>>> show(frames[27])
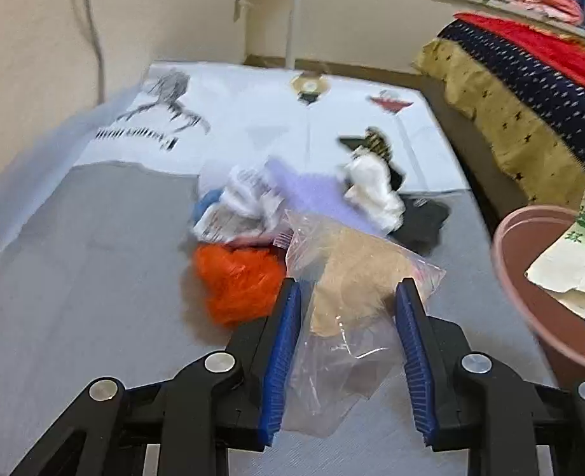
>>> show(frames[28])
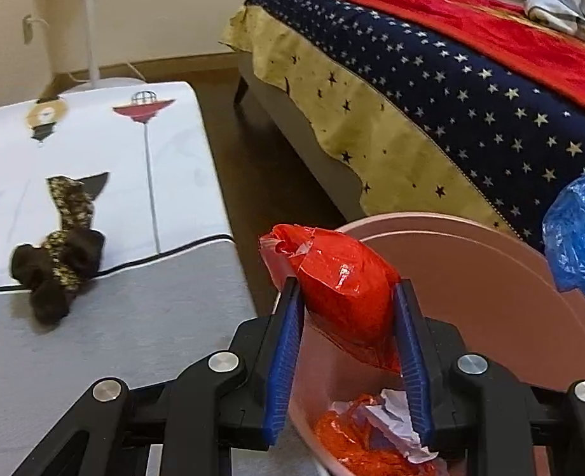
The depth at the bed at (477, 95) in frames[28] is 31.2 cm.
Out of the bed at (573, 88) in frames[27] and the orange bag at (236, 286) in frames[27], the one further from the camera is the bed.
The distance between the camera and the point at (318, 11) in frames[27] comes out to 144.0 cm.
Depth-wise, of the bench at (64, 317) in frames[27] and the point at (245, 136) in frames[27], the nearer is the bench at (64, 317) in frames[27].
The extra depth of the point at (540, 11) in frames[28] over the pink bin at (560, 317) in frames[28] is 38.8 cm.
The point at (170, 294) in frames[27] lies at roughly 29.0 cm from the camera.
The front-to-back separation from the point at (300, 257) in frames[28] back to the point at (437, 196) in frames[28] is 27.5 cm.
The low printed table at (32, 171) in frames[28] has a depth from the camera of 33.5 cm.
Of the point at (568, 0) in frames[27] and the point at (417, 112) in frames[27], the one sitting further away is the point at (568, 0) in frames[27].
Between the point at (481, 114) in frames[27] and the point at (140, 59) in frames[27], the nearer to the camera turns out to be the point at (140, 59) in frames[27].
